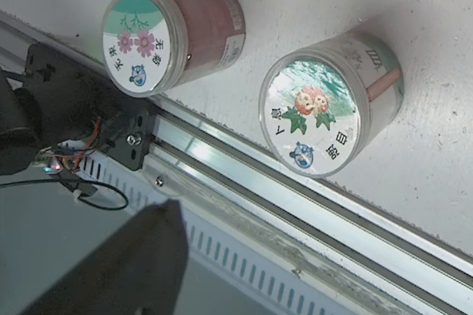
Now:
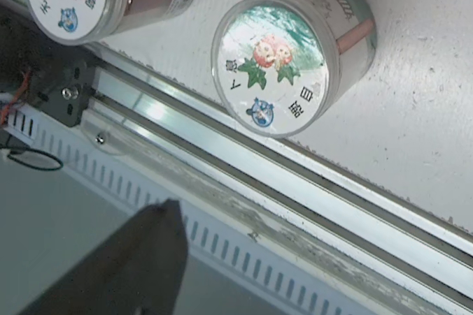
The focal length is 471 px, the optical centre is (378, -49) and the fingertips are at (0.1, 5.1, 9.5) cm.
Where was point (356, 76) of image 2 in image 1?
[386, 120]
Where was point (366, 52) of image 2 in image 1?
[395, 98]
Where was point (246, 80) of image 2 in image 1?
[289, 126]
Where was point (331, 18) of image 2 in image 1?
[361, 69]
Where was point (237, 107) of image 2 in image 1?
[282, 151]
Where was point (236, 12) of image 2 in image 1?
[280, 66]
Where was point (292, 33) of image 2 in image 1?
[328, 84]
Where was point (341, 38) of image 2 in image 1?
[370, 87]
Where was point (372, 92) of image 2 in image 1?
[401, 135]
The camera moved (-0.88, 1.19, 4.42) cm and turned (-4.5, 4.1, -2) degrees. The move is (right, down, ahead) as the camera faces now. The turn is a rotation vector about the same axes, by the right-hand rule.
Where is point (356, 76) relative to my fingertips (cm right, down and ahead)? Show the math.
Match in image 1: (386, 120)
Lens distortion: small
Without the rotation = (386, 120) rotated by (4.5, -4.1, 2) degrees = (347, 79)
Disparity in x = 347 - 356 = -9 px, too small to triangulate
Depth ≈ 32.5 cm
Right of the camera ≈ -1.6 cm
Down from the camera ≈ 8.1 cm
Offset = (right, down, depth) - fingertips = (-1.6, 8.1, 32.5) - (0.1, 5.1, 9.5) = (-1.7, 3.0, 23.0) cm
Is that point where the fingertips would close? no
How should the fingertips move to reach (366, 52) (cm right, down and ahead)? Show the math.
Match in image 1: (395, 98)
Lens distortion: small
Without the rotation = (395, 98) rotated by (4.5, -4.1, 2) degrees = (357, 58)
Disparity in x = 357 - 366 = -9 px, too small to triangulate
Depth ≈ 33.1 cm
Right of the camera ≈ -0.9 cm
Down from the camera ≈ 6.7 cm
Offset = (right, down, depth) - fingertips = (-0.9, 6.7, 33.1) - (0.1, 5.1, 9.5) = (-1.0, 1.6, 23.6) cm
Is that point where the fingertips would close? no
